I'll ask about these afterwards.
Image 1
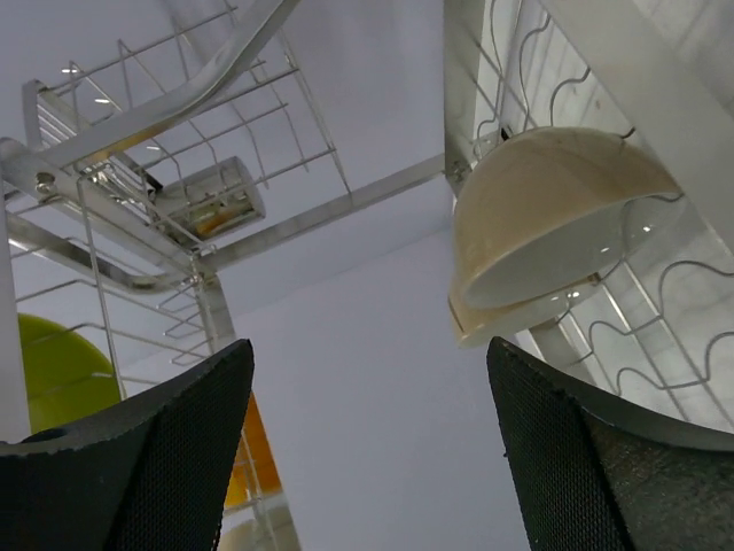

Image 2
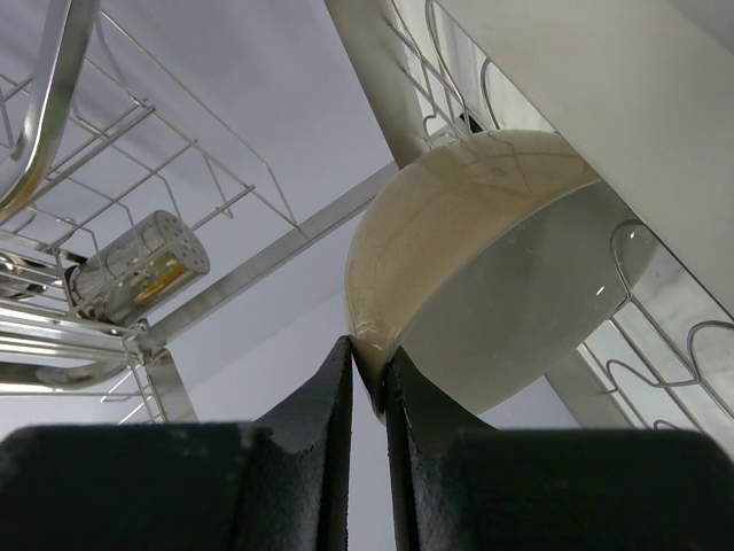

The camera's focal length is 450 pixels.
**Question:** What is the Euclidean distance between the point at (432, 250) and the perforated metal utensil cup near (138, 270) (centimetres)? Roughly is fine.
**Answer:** About 33 centimeters.

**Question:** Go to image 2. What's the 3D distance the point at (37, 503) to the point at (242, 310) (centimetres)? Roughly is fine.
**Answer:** roughly 75 centimeters

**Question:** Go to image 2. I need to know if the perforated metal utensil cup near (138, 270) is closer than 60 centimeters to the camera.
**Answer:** yes

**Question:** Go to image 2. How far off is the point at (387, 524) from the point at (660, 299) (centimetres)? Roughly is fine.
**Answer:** approx 72 centimeters

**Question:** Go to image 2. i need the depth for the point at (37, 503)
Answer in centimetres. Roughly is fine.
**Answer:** The camera is 3 centimeters from the point at (37, 503).

